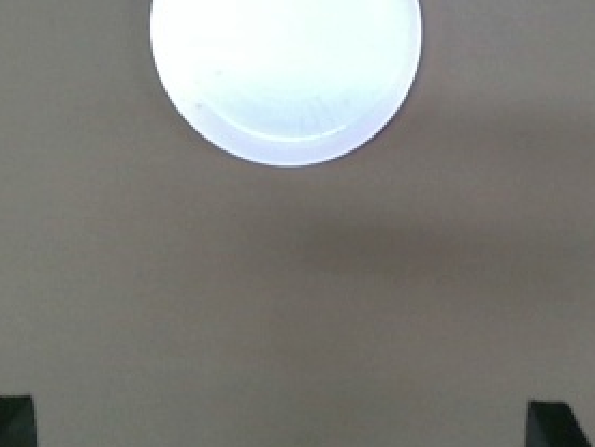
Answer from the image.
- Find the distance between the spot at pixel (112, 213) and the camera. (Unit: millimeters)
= 636
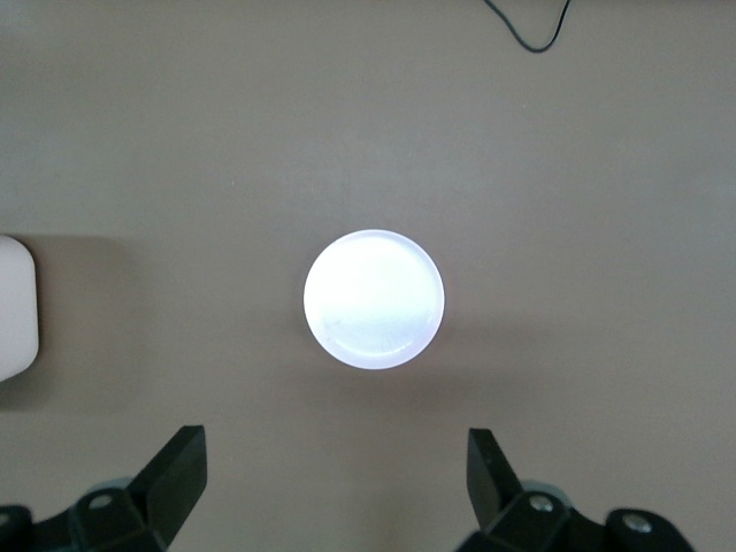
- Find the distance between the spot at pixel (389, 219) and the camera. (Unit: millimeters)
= 601
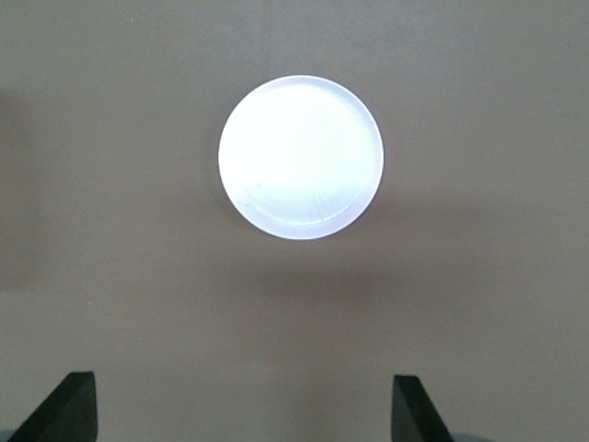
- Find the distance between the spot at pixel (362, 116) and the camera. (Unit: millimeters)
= 561
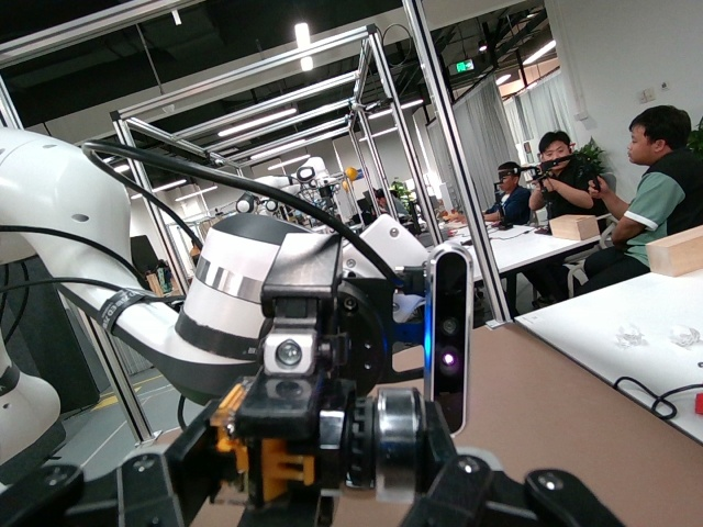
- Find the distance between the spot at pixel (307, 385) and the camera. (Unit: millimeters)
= 154
